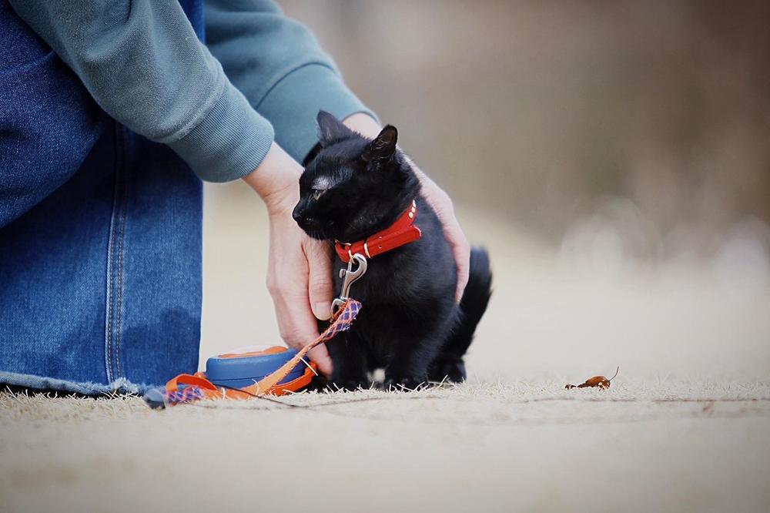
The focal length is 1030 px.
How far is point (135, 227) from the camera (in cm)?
88.7
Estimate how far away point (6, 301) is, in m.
0.853
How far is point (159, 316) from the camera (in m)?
0.885
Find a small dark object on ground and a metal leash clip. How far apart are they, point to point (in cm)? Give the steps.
Small dark object on ground: at (595, 382), depth ~ 77.7 cm
Metal leash clip: at (349, 279), depth ~ 81.2 cm
Offset in the image plane ~ 20.1 cm
Depth offset = 81.2 - 77.7 = 3.5 cm
Total distance = sqrt(offset in the image plane**2 + depth offset**2) = sqrt(20.1**2 + 3.5**2) = 20.4 cm
